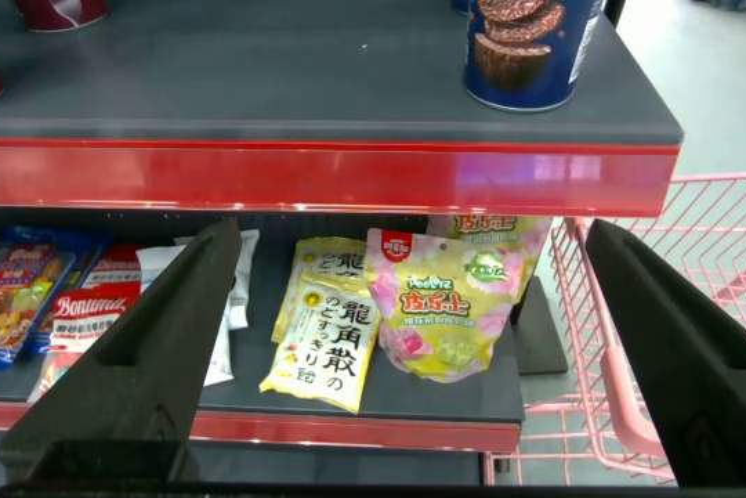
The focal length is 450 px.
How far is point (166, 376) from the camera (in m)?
0.08
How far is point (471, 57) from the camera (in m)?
0.25
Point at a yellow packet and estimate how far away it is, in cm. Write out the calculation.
Position in the image: (325, 347)
Endpoints: (287, 329), (372, 350)
Span in pixels = √((372 − 287)² + (350 − 329)²) = 88 px
True span ≈ 11.8 cm
Distance from the camera = focal length × true span ÷ span in pixels = 450 × 11.8 ÷ 88 = 60.3 cm
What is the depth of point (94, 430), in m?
0.07
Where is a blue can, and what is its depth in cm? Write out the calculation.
Position in the image: (531, 35)
Endpoints: (467, 56), (583, 56)
Span in pixels = 583 − 467 = 116 px
True span ≈ 6.2 cm
Distance from the camera = focal length × true span ÷ span in pixels = 450 × 6.2 ÷ 116 = 24.1 cm
